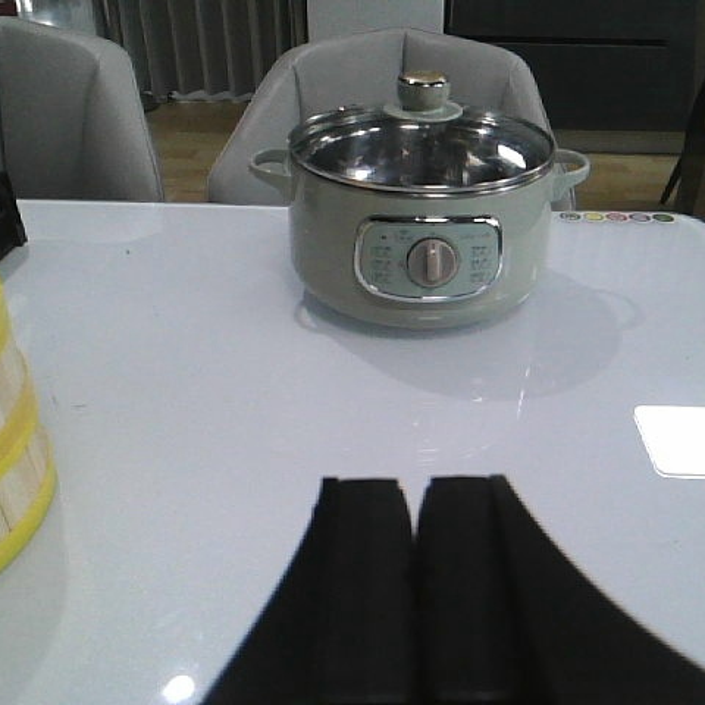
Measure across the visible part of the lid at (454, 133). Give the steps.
Real span ≈ 23.4 cm
Edge pixels: (291, 133), (547, 133)
Apparent span = 547 - 291 = 256 px
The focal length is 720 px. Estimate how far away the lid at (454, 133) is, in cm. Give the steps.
Distance from the camera = focal length · real span / apparent span = 720 · 23.4 / 256 = 65.8 cm
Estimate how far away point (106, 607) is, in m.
0.40
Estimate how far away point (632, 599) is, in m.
0.41
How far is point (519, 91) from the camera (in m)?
0.95
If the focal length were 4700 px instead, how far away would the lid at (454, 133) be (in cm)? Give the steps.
Distance from the camera = focal length · real span / apparent span = 4700 · 23.4 / 256 = 429.6 cm
